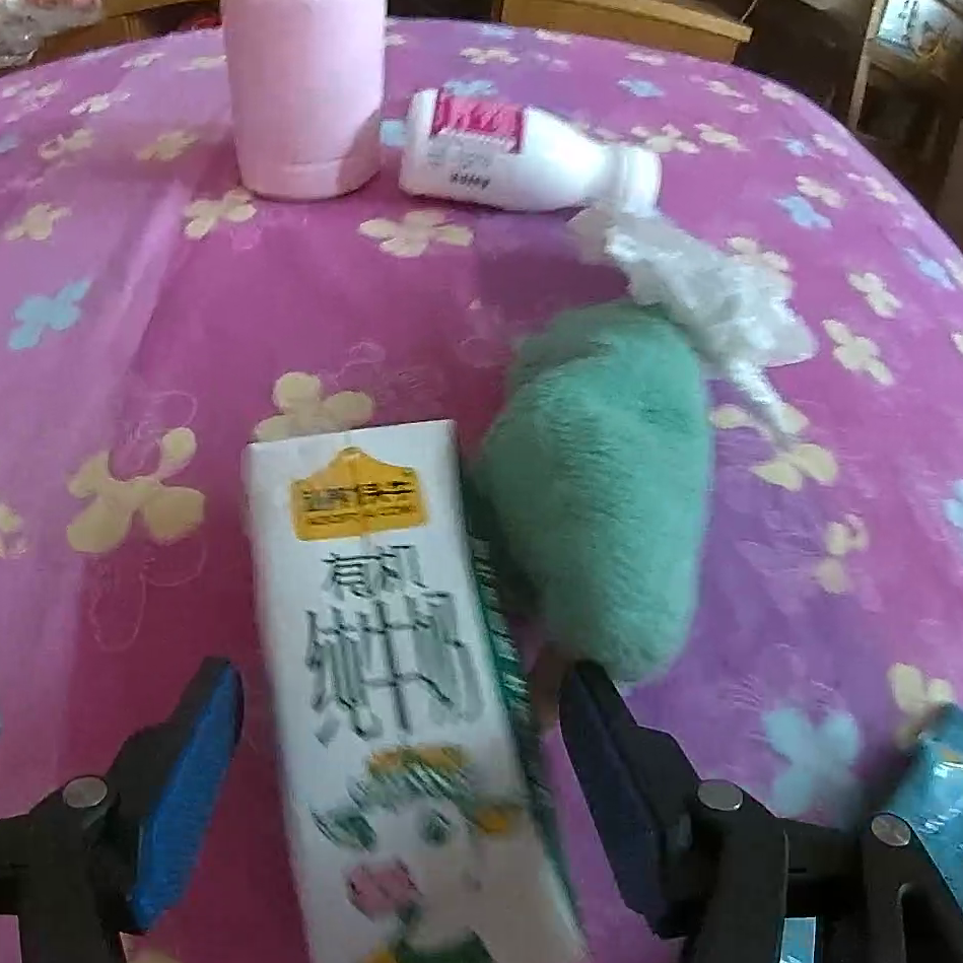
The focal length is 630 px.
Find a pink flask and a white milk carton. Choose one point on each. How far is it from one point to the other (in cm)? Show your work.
Pink flask: pixel (302, 21), depth ~ 17.8 cm
White milk carton: pixel (399, 704), depth ~ 10.6 cm
Offset across the image ~ 22.4 cm
Depth offset = 17.8 - 10.6 = 7.2 cm
Total distance = sqrt(offset across the image**2 + depth offset**2) = sqrt(22.4**2 + 7.2**2) = 23.5 cm
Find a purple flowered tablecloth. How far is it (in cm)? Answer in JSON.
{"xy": [4, 348], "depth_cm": 20.4}
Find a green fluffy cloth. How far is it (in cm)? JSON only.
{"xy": [597, 488], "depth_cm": 11.7}
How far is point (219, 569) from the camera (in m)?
0.160
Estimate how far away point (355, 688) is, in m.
0.107
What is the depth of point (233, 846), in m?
0.124
